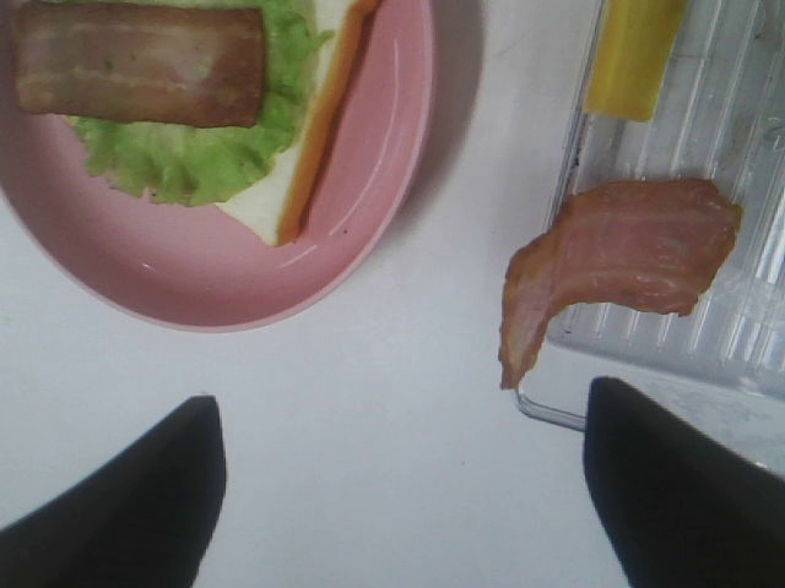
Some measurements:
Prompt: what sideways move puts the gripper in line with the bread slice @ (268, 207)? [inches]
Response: Left by 1.8 inches

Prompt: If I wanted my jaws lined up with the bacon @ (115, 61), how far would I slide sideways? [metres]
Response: Left by 0.104 metres

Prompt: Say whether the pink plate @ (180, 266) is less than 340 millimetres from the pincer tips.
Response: Yes

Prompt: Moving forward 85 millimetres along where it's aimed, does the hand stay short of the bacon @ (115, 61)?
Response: Yes

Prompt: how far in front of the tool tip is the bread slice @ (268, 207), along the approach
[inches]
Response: 5.3 inches

